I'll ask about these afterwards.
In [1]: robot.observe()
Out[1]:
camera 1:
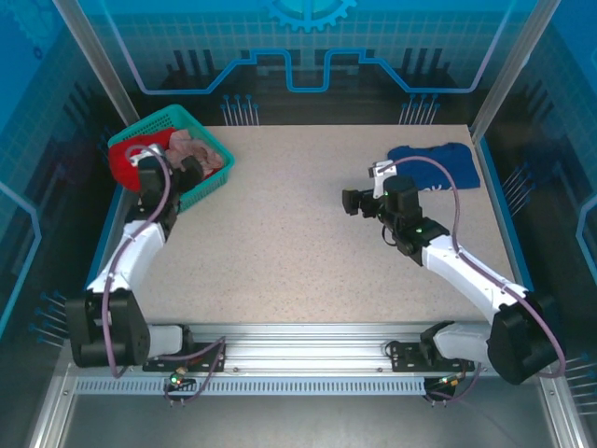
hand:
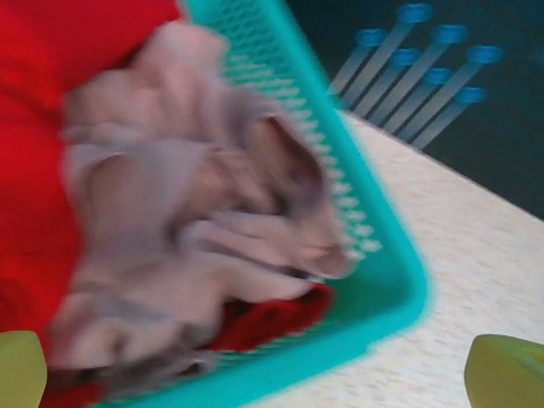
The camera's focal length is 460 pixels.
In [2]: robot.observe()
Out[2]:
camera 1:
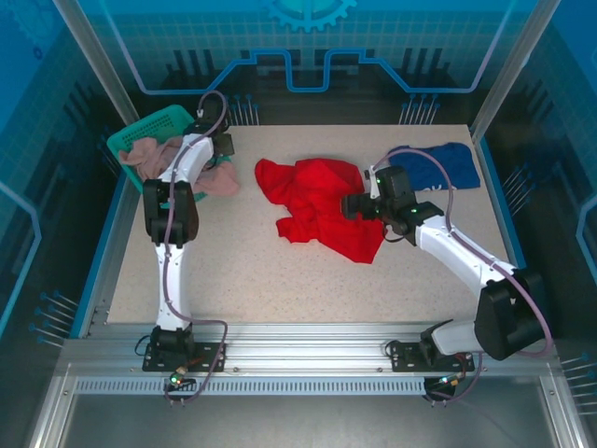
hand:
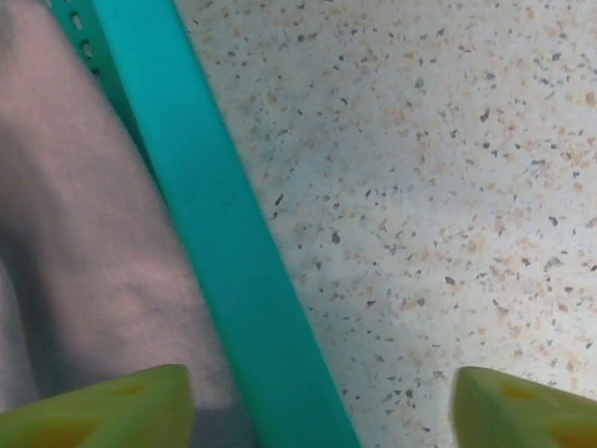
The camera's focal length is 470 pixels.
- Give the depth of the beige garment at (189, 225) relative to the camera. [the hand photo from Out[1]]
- About 23.9 cm.
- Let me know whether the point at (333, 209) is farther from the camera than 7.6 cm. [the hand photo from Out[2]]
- Yes.
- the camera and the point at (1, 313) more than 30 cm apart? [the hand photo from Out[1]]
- No.
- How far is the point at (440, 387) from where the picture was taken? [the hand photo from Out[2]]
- About 16.3 cm.
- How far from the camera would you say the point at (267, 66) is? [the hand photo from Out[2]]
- About 19.1 cm.
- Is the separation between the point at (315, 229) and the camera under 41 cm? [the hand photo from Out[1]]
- Yes.
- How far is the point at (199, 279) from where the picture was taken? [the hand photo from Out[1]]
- About 22.3 cm.
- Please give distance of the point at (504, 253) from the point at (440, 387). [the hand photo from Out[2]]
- About 5.3 cm.
